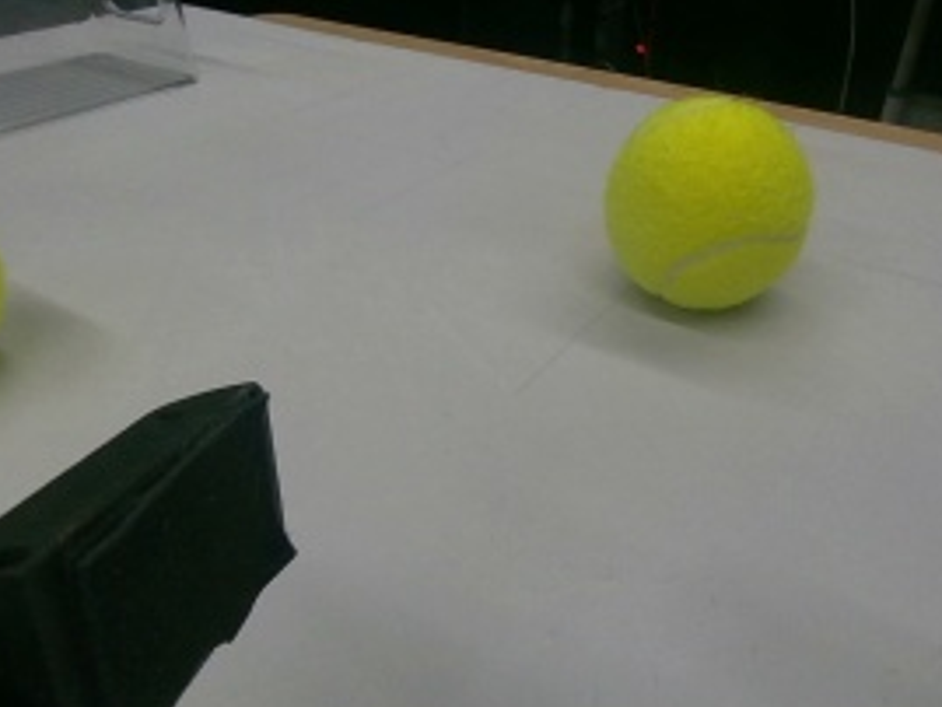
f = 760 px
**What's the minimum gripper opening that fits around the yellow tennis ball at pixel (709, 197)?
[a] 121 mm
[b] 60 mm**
[b] 60 mm

